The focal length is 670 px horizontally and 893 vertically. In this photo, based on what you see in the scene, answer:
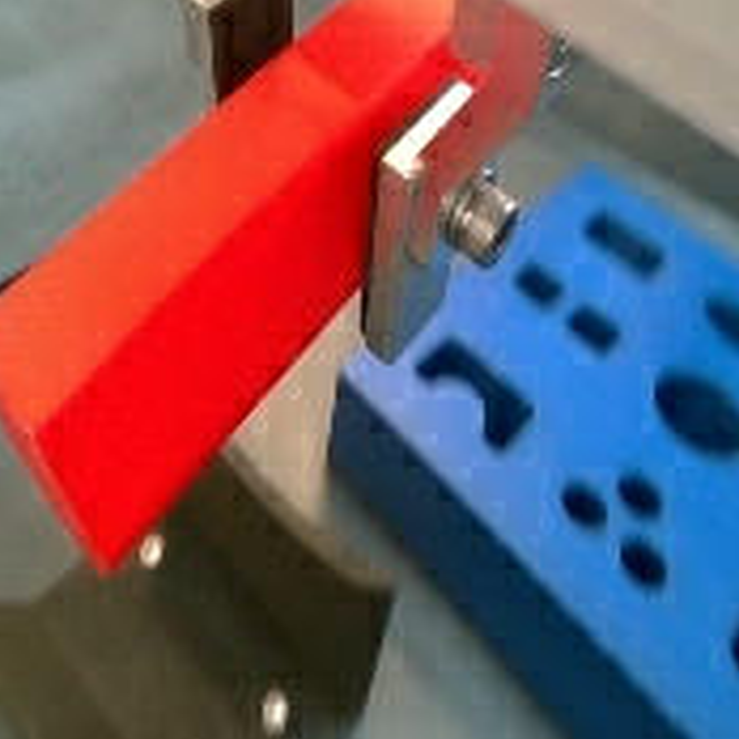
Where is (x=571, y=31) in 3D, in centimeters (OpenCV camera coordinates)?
(2.2, -2.8, 7.5)

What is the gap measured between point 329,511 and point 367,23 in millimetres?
210

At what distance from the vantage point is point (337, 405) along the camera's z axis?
0.314 meters

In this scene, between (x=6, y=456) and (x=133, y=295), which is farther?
(x=6, y=456)

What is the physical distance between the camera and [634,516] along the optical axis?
11.17 inches

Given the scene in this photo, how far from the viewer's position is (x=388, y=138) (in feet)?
0.421

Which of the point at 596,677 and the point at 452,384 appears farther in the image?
the point at 452,384

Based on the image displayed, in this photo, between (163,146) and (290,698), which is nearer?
(290,698)

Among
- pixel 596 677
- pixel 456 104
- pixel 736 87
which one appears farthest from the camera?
pixel 596 677

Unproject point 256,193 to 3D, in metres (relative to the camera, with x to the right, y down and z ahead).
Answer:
(-0.020, -0.023, 0.114)

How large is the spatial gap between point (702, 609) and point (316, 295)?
0.204 metres

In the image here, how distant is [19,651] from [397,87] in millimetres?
205

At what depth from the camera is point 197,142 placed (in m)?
0.122

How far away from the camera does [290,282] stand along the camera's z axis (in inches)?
4.92

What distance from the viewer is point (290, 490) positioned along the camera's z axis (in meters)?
0.323

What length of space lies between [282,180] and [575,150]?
0.480 m

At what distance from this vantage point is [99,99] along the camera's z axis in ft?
1.336

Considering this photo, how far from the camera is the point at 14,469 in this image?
0.300m

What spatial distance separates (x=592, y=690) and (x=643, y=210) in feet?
0.789

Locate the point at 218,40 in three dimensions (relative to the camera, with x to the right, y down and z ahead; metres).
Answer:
(-0.033, -0.054, 0.142)

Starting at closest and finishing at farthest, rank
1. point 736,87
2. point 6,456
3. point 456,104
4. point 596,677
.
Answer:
point 736,87
point 456,104
point 596,677
point 6,456

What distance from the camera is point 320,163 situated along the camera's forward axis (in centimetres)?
12.0

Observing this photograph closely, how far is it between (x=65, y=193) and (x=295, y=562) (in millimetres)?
250
